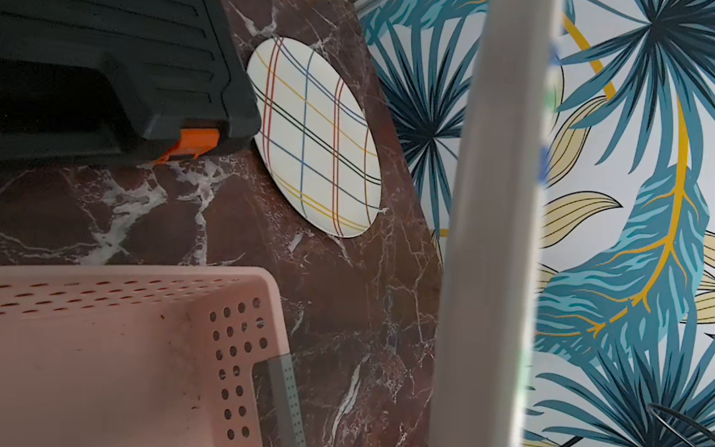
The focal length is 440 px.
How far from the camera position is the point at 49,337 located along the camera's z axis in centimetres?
31.9

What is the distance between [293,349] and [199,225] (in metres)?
0.15

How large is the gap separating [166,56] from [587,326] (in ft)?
2.43

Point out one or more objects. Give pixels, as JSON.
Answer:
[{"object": "pale band", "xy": [491, 252]}]

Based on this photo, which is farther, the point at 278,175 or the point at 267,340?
the point at 278,175

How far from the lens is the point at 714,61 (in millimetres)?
587

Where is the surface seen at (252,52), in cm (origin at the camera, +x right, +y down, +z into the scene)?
(-11.7, -18.9, 56.3)

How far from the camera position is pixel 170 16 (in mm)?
373

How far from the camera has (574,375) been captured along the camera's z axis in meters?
0.78

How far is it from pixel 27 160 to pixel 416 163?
0.66 metres

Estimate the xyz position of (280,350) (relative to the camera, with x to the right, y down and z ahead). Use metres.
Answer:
(-0.055, 0.092, 0.356)

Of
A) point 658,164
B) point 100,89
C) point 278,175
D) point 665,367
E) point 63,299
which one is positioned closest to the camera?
point 63,299

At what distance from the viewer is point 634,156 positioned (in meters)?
0.67

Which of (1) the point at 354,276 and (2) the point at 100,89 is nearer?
(2) the point at 100,89

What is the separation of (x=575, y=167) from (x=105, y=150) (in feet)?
2.19

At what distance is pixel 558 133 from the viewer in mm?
725

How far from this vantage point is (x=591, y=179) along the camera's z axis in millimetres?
707

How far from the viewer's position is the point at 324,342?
52.1cm
